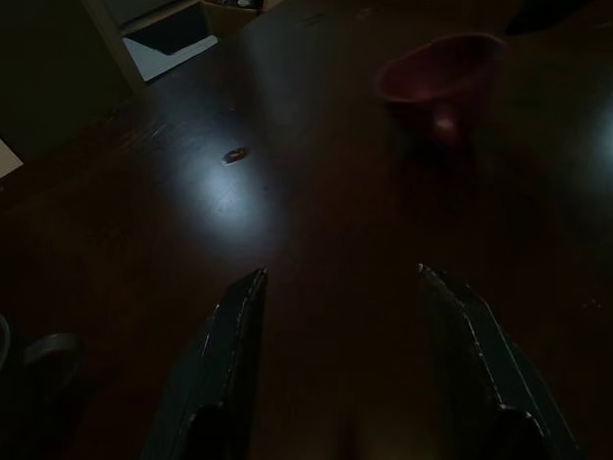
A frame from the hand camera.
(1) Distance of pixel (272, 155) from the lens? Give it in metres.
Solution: ~0.353 m
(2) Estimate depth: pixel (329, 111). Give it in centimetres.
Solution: ~38.6 cm
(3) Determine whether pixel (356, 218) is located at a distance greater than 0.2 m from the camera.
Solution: Yep
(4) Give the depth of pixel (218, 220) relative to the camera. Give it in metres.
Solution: ~0.308 m
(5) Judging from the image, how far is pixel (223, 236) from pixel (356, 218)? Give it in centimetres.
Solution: ~9.8 cm
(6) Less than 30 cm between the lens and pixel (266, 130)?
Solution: Nope
